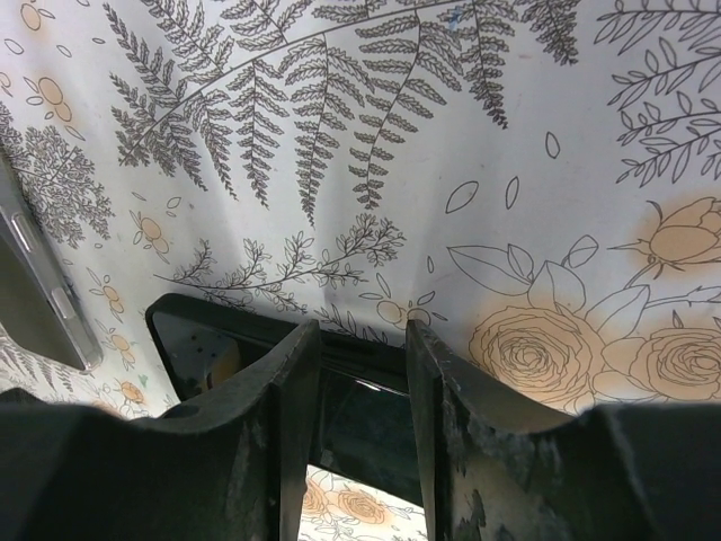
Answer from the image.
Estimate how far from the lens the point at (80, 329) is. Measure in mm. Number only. 240
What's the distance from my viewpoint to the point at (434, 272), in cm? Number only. 13.7
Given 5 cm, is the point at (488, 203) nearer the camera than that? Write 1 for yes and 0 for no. 0
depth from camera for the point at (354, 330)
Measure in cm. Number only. 16.4
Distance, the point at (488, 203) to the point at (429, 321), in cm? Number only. 4.7
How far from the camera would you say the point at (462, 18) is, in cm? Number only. 10.0
